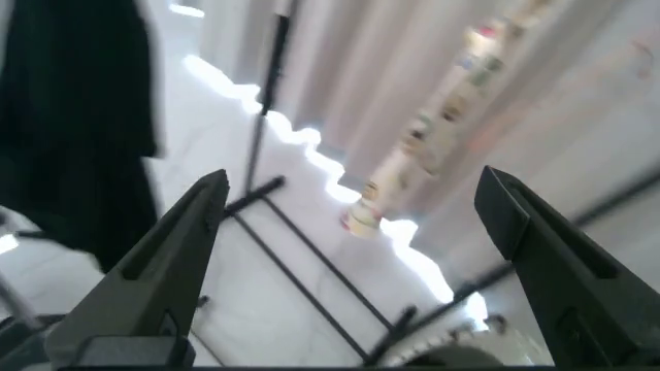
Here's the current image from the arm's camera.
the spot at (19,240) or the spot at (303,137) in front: spot at (19,240)
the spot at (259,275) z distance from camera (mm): 1123
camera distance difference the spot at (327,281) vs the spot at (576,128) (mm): 318
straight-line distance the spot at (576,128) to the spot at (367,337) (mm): 872
